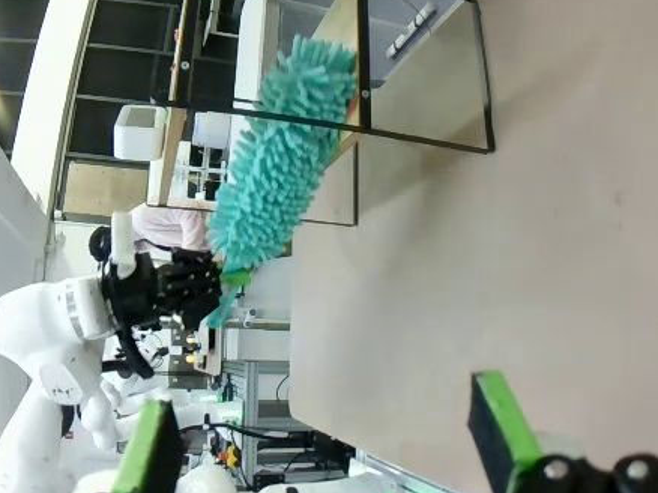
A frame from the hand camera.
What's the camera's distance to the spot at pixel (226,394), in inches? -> The camera is 110.4 inches from the spot at pixel (226,394).
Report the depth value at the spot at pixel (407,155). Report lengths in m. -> Roughly 0.770 meters.
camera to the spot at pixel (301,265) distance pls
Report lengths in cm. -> The camera is 124.3 centimeters from the spot at pixel (301,265).
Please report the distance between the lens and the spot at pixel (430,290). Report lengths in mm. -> Approximately 688 millimeters.
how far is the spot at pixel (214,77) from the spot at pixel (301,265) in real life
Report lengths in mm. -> Somewhere around 5533 millimeters.
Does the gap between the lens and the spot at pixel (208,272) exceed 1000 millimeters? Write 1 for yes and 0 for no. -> 0
